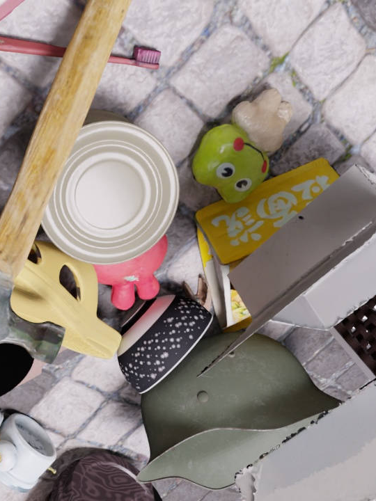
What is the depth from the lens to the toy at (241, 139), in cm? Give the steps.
Edges: (201, 184), (288, 102)
Real span across the view ≈ 12.0 cm
Span in pixels = √((288 - 201)² + (184 - 102)²) = 120 px
Focal length ≈ 640 px
Depth = focal length · real span / span in pixels = 640 · 12.0 / 120 = 64.0 cm
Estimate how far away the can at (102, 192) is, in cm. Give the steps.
Edges: (145, 129), (84, 262)
Real span across the view ≈ 12.9 cm
Span in pixels = √((145 - 84)² + (262 - 129)²) = 146 px
Depth = focal length · real span / span in pixels = 640 · 12.9 / 146 = 56.5 cm
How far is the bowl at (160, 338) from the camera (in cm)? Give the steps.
Edges: (199, 303), (125, 378)
Real span across the view ≈ 11.9 cm
Span in pixels = √((199 - 125)² + (378 - 303)²) = 105 px
Depth = focal length · real span / span in pixels = 640 · 11.9 / 105 = 72.5 cm
